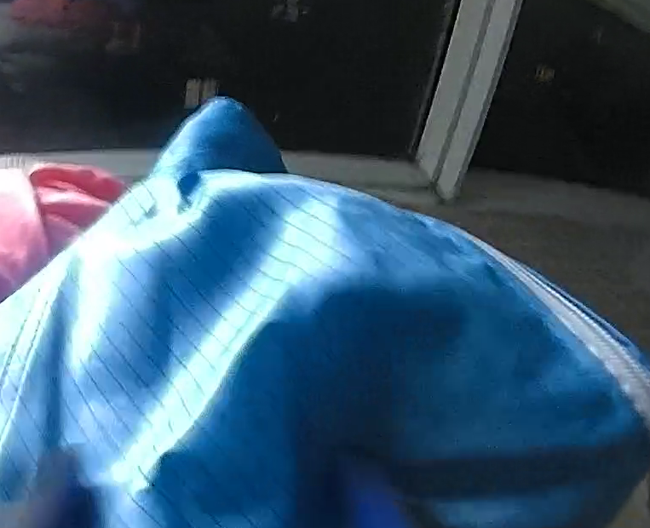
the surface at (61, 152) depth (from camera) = 49.9 centimeters
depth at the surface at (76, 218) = 20.2 centimeters
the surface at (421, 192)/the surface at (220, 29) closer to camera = the surface at (220, 29)
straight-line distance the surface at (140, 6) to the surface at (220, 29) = 8.4 centimeters
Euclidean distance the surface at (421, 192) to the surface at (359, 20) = 22.2 centimeters
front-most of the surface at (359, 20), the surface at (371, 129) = the surface at (359, 20)
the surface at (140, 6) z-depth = 44.5 centimeters
